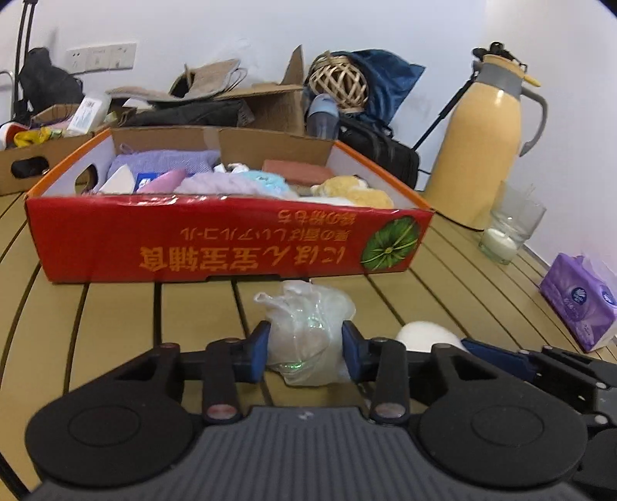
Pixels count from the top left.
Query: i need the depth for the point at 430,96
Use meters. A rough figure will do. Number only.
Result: 1.04
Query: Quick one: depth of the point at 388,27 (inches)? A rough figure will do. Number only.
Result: 32
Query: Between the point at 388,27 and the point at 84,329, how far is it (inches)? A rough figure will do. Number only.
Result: 48
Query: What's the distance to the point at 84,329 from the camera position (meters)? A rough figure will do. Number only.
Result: 0.14
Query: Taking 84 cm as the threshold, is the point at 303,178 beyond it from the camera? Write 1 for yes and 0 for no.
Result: 0
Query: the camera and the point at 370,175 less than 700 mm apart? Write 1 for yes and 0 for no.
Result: 1
